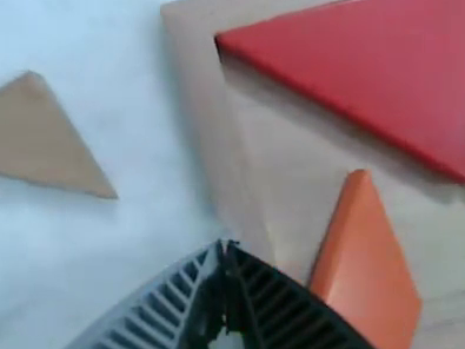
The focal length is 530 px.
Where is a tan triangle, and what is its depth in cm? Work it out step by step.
Pixel: (14, 133)
Opposite edges: (6, 174), (28, 73)
Size in the image = sqrt((28 - 6)**2 + (174 - 73)**2) = 103 px
Physical size ~ 2.3 cm
Depth = focal length * physical size / size in the image = 530 * 2.3 / 103 = 11.8 cm
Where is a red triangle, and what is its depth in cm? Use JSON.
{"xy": [431, 60], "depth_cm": 12.6}
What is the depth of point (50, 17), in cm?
12.5
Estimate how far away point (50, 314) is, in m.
0.126
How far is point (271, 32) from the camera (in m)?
0.123
